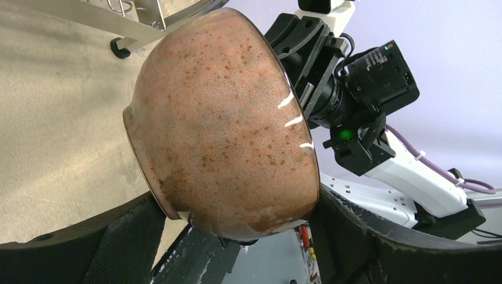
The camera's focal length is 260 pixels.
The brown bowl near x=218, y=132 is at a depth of 9.7 centimetres.
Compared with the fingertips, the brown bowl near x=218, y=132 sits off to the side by 0.6 centimetres to the left.
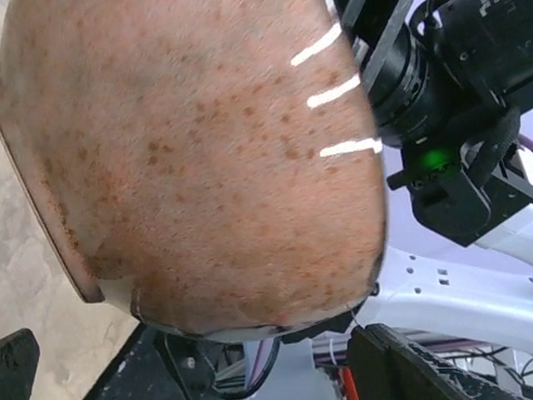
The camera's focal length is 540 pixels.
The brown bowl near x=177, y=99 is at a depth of 9.6 centimetres.
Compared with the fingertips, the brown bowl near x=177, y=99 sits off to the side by 0.2 centimetres to the left.
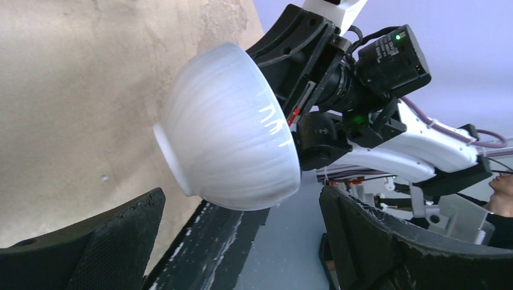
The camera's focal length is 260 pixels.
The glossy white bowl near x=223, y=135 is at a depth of 13.5 centimetres.
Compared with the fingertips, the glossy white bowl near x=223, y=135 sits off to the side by 1.1 centimetres to the left.
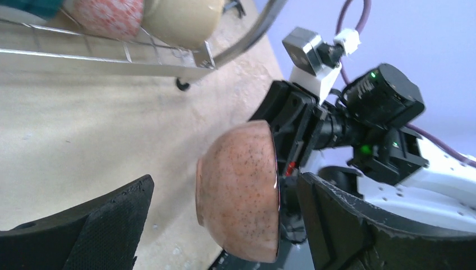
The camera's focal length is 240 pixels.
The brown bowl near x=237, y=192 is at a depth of 17.9 centimetres.
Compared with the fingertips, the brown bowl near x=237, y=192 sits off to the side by 0.4 centimetres to the right.
